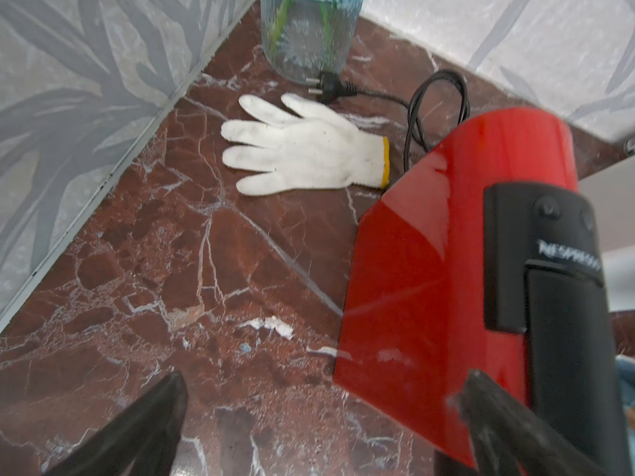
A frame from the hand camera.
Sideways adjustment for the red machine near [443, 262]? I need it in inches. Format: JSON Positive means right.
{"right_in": 2.8}
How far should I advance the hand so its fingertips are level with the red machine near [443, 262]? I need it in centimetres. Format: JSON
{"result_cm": 7.7}
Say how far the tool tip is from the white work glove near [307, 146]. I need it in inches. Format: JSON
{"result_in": 11.5}
